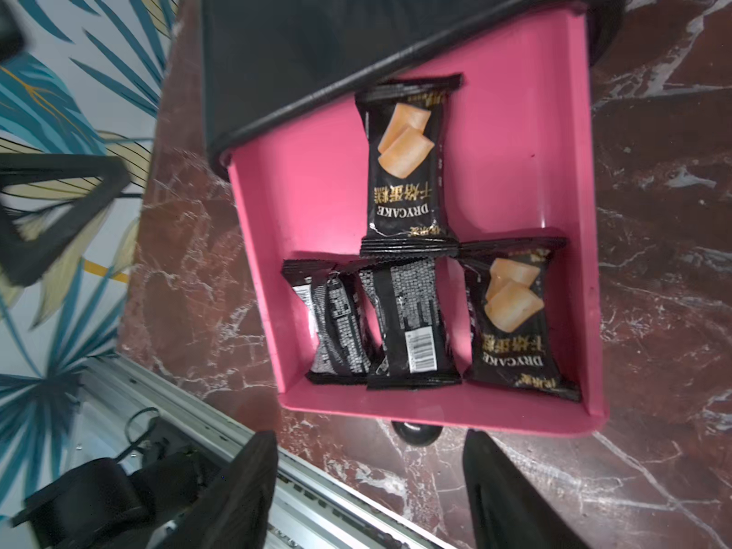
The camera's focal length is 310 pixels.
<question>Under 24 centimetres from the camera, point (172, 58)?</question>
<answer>No</answer>
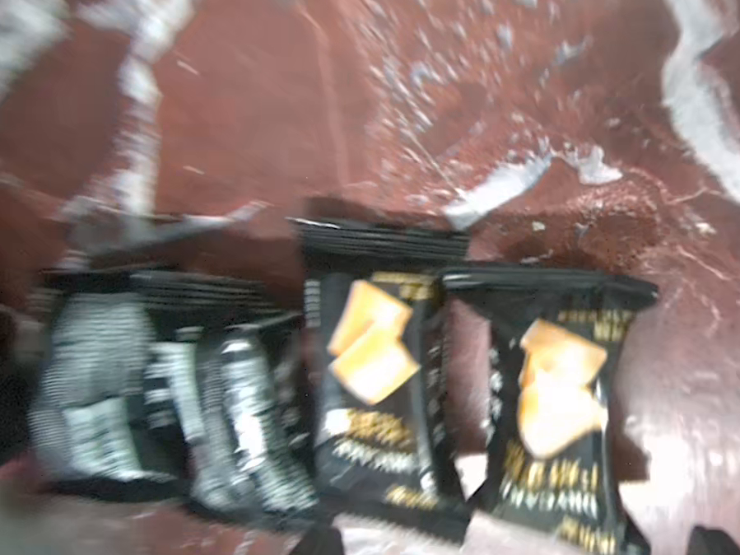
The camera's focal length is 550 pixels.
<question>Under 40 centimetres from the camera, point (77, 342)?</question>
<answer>Yes</answer>
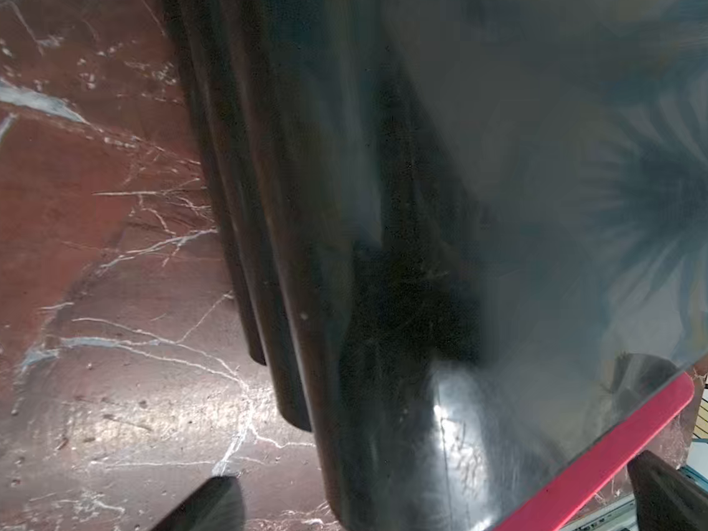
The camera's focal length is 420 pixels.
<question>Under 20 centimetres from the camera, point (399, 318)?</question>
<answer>Yes</answer>
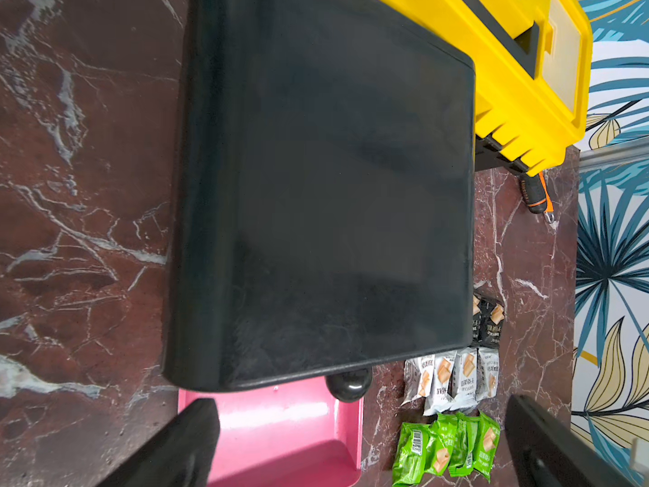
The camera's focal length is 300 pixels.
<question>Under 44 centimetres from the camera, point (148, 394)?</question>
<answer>Yes</answer>
